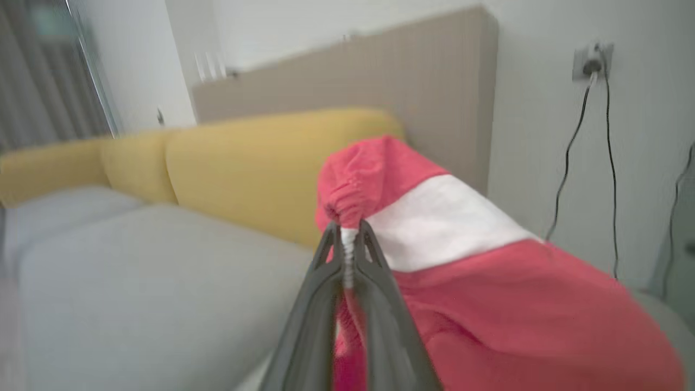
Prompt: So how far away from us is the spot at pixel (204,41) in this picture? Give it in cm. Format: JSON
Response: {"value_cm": 148.7}

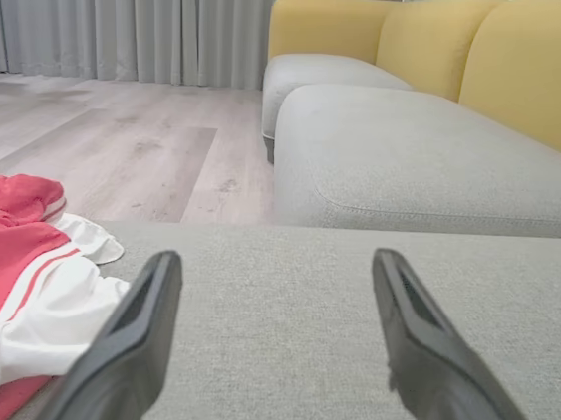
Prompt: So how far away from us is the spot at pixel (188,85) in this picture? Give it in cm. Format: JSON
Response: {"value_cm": 360.2}

